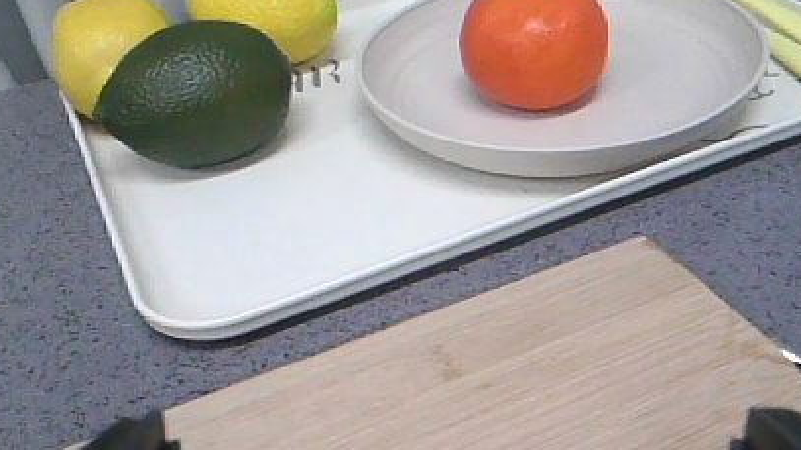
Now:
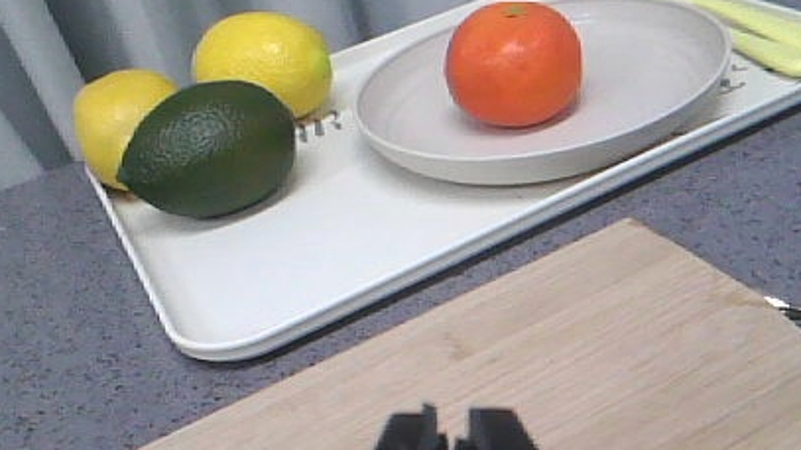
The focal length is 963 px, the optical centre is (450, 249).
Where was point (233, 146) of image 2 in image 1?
[223, 97]
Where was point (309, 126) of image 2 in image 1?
[306, 74]
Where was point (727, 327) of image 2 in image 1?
[741, 382]
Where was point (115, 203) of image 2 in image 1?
[88, 134]
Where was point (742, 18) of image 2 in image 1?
[780, 19]
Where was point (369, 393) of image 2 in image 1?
[348, 407]
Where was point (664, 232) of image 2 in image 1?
[678, 255]
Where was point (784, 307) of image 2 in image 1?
out of view
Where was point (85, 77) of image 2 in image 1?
out of view
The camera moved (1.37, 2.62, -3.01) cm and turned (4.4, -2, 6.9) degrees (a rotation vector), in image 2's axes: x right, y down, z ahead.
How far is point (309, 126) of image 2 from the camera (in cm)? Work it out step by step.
Same point in image 1: (306, 74)
Lens distortion: small
Without the rotation = (306, 74) rotated by (-4.4, 2, -6.9) degrees = (326, 166)
Shift in y = 166 - 126 = 40 px
Pixels from centre = 166 - 249 = -83 px
Depth = (focal length · move down - pixels from centre · move ahead) / shift = (963 · 2.62 - (-83) · (-3.01)) / 40 = (2523.06 - 249.83) / 40 = 2273.23 / 40 = 56.8 cm
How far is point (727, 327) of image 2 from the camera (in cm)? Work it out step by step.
Same point in image 1: (741, 382)
Lens distortion: small
Without the rotation = (741, 382) rotated by (-4.4, 2, -6.9) degrees = (801, 421)
Shift in y = 421 - 327 = 94 px
Pixels from centre = 421 - 249 = 172 px
Depth = (focal length · move down - pixels from centre · move ahead) / shift = (963 · 2.62 - 172 · (-3.01)) / 94 = (2523.06 - (-517.72)) / 94 = 3040.78 / 94 = 32.3 cm
